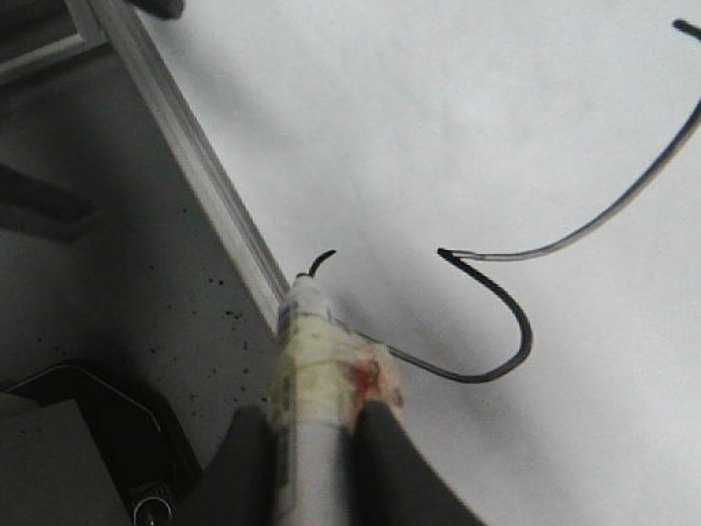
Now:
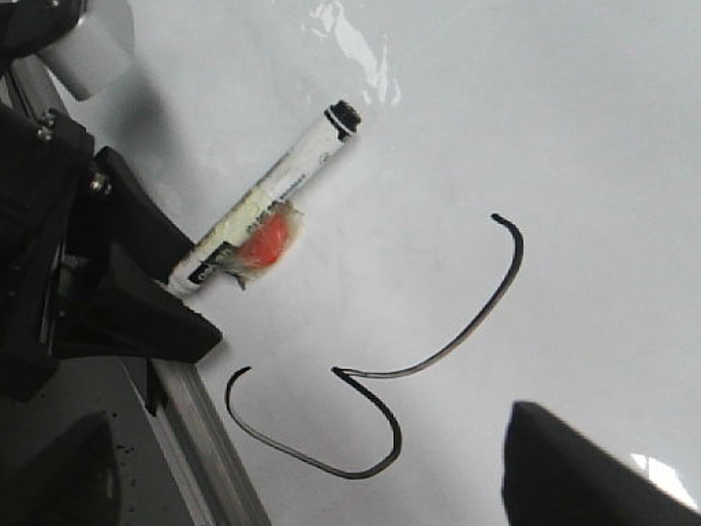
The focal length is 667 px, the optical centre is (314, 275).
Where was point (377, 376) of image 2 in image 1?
[499, 258]
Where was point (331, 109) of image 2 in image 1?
out of view
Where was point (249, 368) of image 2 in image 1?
[333, 252]
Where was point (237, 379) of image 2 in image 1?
[319, 265]
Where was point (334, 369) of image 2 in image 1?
[439, 251]
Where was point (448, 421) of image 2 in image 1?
[597, 315]
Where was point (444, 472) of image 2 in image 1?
[590, 378]
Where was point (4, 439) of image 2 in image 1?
[118, 310]
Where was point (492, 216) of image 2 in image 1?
[674, 24]
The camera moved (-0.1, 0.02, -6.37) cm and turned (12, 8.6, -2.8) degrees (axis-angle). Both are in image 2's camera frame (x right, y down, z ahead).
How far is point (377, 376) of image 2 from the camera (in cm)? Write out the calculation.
In image 1: (499, 258)
Lens distortion: small
Without the rotation = (499, 258) rotated by (-12, -8.6, 2.8) degrees = (394, 404)
Shift in y = 404 - 376 = 28 px
Pixels from centre = 404 - 275 = 129 px
Depth = (focal length · move down - pixels from centre · move ahead) / shift = (667 · 0.02 - 129 · (-6.37)) / 28 = (13.34 - (-821.73)) / 28 = 835.07 / 28 = 29.8 cm
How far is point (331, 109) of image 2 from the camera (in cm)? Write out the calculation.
In image 1: out of view, so can't triangulate
Depth by eye ≈ 28.1 cm
